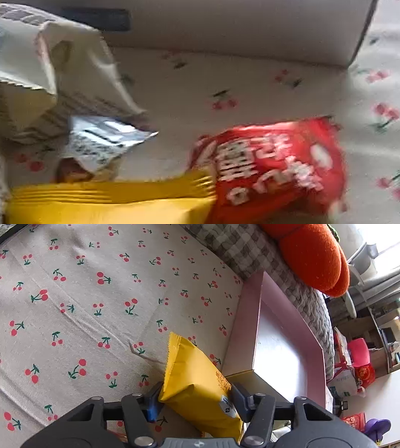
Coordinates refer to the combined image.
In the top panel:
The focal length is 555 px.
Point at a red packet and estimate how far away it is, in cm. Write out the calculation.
Location: (270, 171)
Edges: (249, 125), (274, 217)
Size in pixels = √((274 - 249)² + (217 - 125)²) = 95 px
Real size ≈ 3.3 cm
Distance from the camera = focal length · real size / size in pixels = 555 · 3.3 / 95 = 19.3 cm
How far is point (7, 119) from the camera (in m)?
0.211
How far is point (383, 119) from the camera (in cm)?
23.2
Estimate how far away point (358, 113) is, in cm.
23.4
